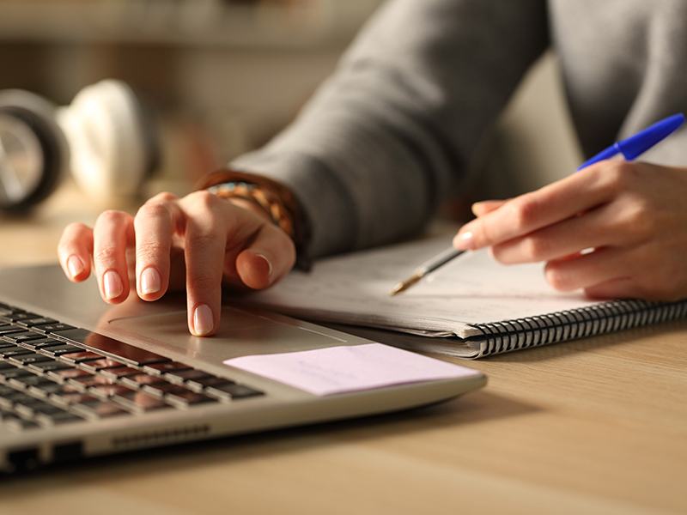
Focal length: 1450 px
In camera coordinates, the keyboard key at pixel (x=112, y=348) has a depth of 535 millimeters.
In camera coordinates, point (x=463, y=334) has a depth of 571 millimeters.
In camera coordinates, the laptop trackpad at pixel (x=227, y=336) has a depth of 563 millimeters.
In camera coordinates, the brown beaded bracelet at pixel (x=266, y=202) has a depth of 748 millimeters.
